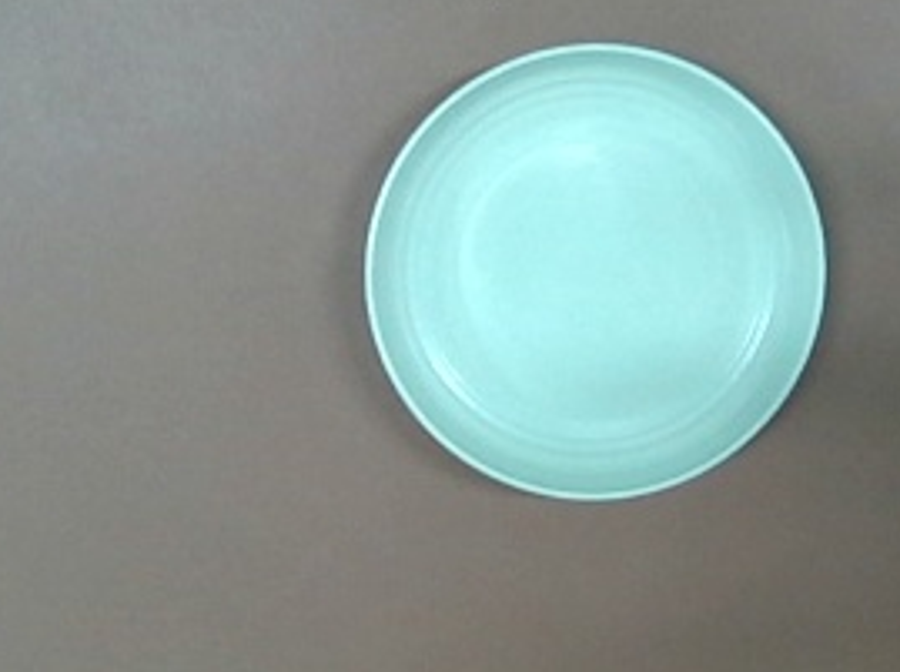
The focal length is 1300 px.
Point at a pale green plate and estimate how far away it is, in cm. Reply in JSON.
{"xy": [597, 229], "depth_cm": 53.8}
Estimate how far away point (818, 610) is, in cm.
56.1
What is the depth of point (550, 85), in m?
0.525
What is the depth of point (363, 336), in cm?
55.0
